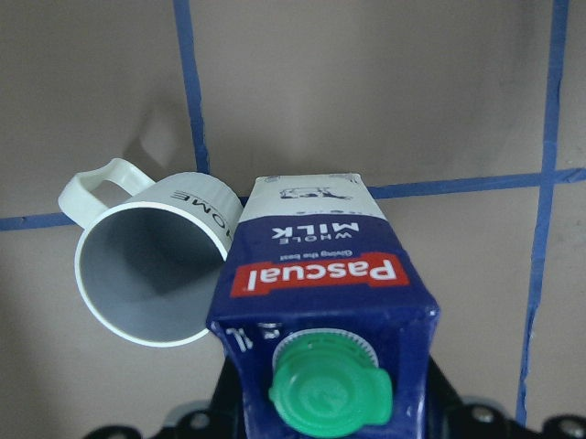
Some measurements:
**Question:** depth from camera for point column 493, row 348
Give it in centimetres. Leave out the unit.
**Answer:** 34.3

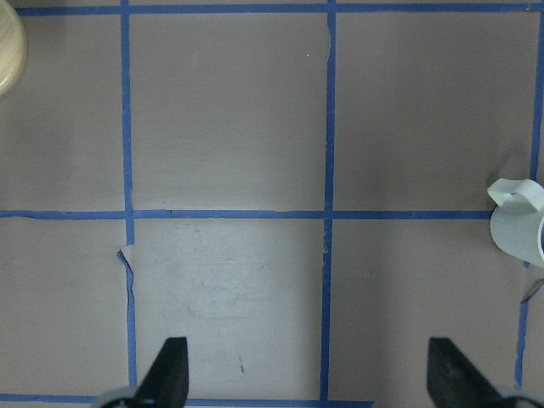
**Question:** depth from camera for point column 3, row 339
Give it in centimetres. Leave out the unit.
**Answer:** 49.0

